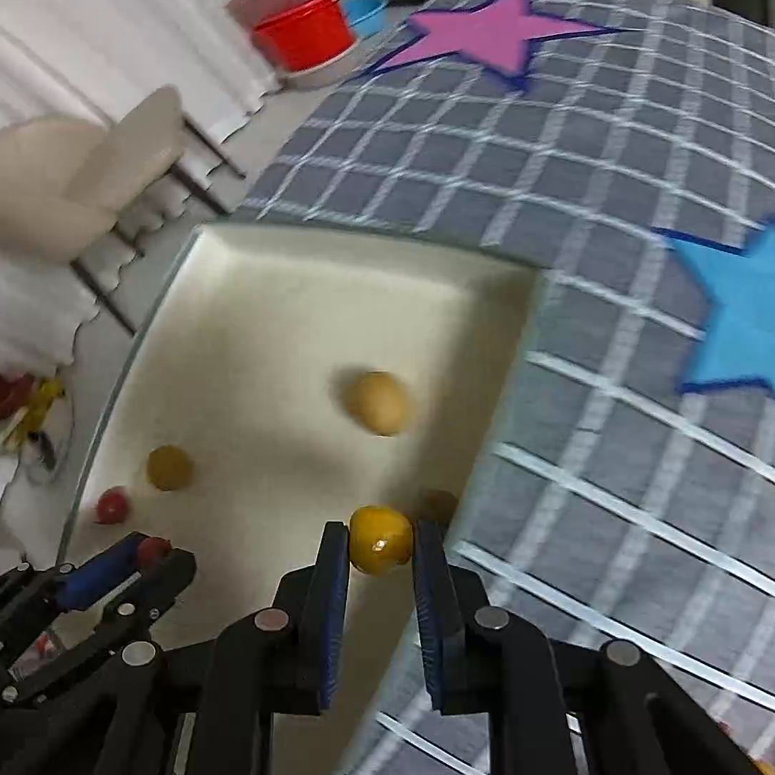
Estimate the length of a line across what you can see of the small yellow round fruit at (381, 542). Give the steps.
Real size ≈ 1.8 cm
Edge pixels: (380, 506), (382, 573)
Size in pixels = √((382 - 380)² + (573 - 506)²) = 67 px
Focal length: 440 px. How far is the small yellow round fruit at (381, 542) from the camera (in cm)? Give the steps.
Depth = focal length · real size / size in pixels = 440 · 1.8 / 67 = 11.8 cm
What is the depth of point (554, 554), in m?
0.157
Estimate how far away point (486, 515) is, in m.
0.171
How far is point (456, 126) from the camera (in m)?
0.230
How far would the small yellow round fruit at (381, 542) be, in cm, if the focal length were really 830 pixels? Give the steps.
Depth = focal length · real size / size in pixels = 830 · 1.8 / 67 = 22.3 cm
